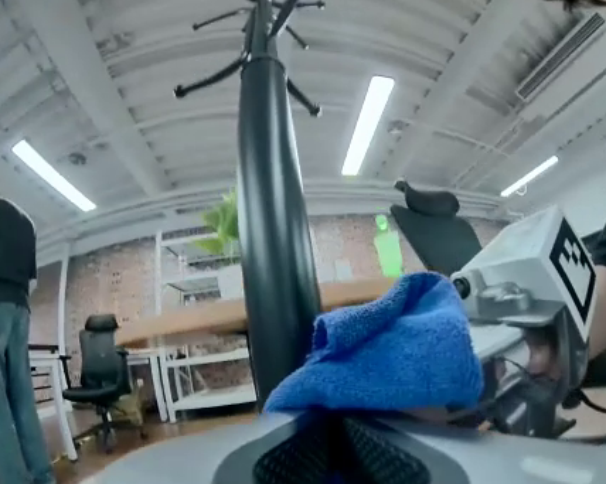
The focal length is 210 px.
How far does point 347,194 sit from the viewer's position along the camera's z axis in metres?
3.170

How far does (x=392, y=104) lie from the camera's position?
2268 millimetres

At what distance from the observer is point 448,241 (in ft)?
2.527

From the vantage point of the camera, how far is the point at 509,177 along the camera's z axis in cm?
303.8

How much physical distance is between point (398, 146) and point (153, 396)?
4680mm

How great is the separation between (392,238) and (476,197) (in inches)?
163.17

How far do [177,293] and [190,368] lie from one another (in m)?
0.980

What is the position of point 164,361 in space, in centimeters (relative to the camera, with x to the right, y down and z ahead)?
(-142.5, 110.1, 174.5)

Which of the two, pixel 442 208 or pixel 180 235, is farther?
pixel 180 235

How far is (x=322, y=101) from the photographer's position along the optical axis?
2247mm

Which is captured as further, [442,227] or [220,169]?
[220,169]

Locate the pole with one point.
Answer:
(275,211)

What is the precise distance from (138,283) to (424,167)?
15.112ft

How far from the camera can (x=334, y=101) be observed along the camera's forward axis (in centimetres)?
225.1

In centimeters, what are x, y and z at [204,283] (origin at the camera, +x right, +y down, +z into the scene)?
(-113.3, 43.7, 234.1)

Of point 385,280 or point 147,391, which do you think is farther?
point 147,391

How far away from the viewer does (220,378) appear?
222.1cm

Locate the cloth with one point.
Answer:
[391, 353]

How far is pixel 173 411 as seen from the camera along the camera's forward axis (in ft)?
5.102
